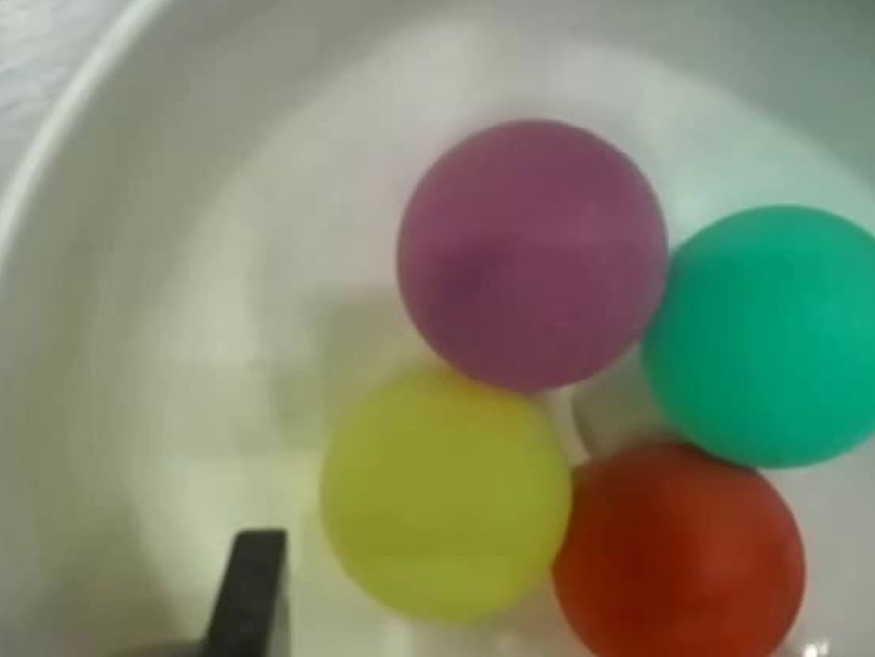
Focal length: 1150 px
Input: Is the magenta ball at (x=531, y=254) under 2 centimeters across? Answer in JSON.
Output: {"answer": false}
Input: Looking through the camera, how would the yellow ball at (x=447, y=467) have to move, left/right, up/down and forward/back, to end up at the green ball at (x=782, y=336)? [centimetres] Count right and up and forward as positive. Answer in JSON.
Output: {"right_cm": 4.6, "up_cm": 1.9, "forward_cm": -1.3}
Input: Which side is the green ball at (x=782, y=336) on compared to the magenta ball at (x=531, y=254) in the image, right or left? Answer in JSON.
Output: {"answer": "right"}
